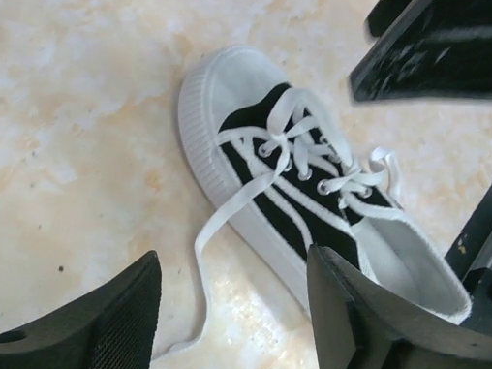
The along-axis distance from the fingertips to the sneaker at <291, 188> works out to 9.2 cm.
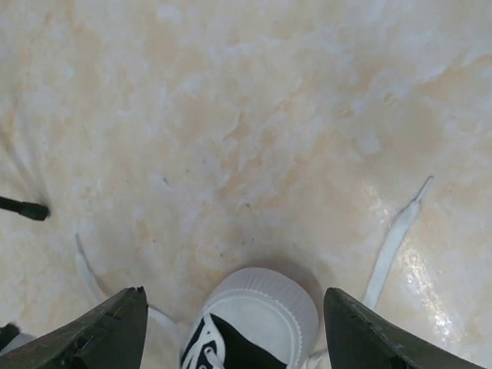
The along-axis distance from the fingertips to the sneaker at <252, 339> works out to 6.5 cm.
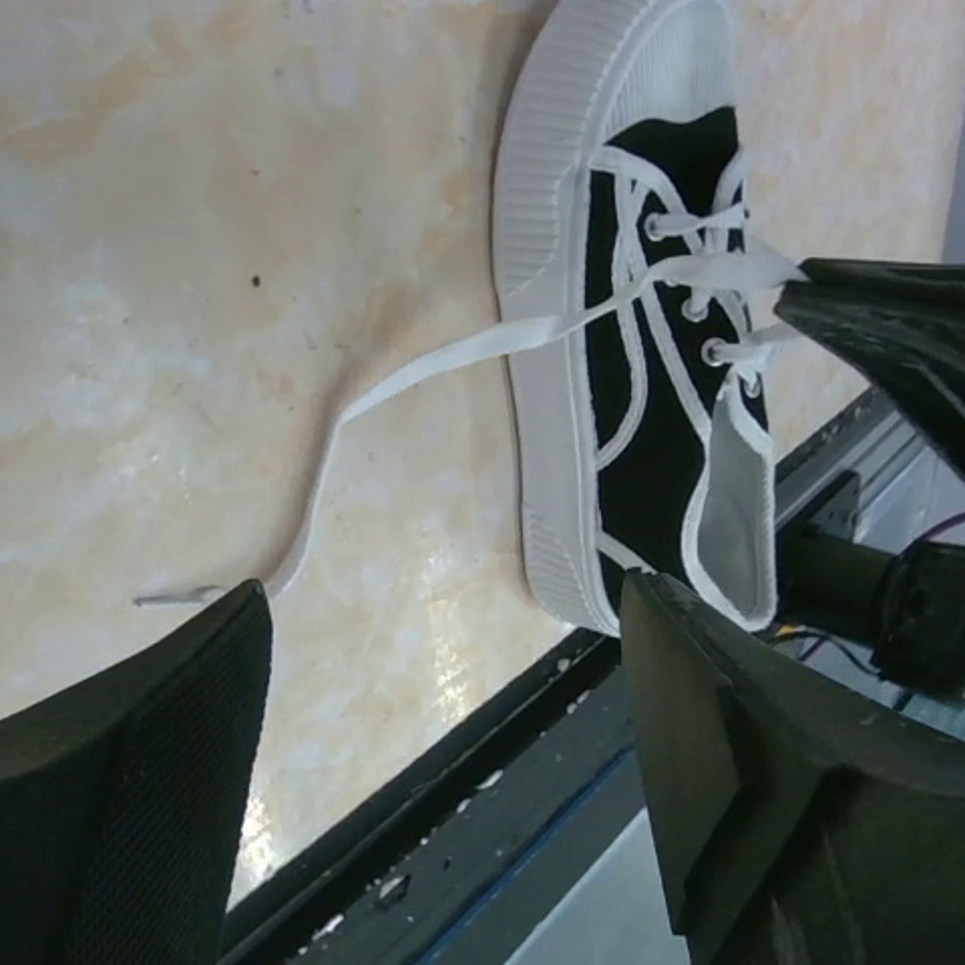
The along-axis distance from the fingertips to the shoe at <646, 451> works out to 12.1 cm.
